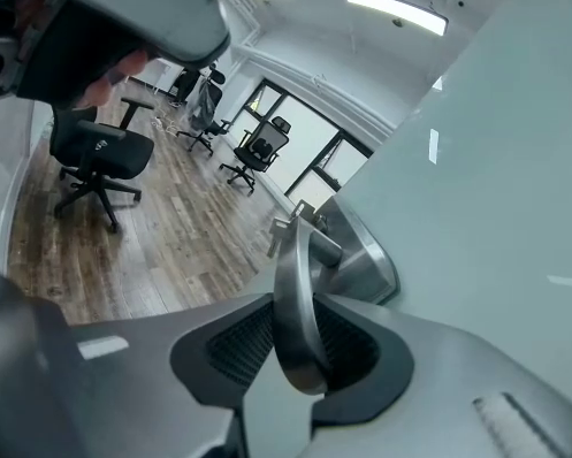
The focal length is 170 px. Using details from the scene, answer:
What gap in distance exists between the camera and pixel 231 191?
219.6cm

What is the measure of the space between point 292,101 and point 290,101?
5.4 centimetres

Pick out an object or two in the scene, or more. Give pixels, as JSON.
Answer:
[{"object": "metal handle", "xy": [295, 279]}]

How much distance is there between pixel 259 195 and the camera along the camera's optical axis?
267.9 cm

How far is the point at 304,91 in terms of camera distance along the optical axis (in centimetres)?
262.6

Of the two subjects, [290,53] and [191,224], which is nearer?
[191,224]

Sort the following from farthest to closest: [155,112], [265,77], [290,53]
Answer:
1. [265,77]
2. [290,53]
3. [155,112]

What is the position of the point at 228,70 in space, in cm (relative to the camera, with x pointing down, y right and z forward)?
(-386.4, -149.7, 318.9)

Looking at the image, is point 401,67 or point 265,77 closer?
point 401,67

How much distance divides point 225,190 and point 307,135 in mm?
1872

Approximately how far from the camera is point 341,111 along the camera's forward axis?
7.581 feet

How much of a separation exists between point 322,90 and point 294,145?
1.111 metres

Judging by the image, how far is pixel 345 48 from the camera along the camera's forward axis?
6.693 feet

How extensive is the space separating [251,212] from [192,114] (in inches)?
62.15

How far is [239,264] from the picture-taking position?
1462 millimetres

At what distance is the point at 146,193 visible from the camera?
1235mm

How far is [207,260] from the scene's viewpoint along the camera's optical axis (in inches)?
50.13

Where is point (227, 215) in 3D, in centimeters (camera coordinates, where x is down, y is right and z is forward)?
(-13.3, -62.2, 179.6)
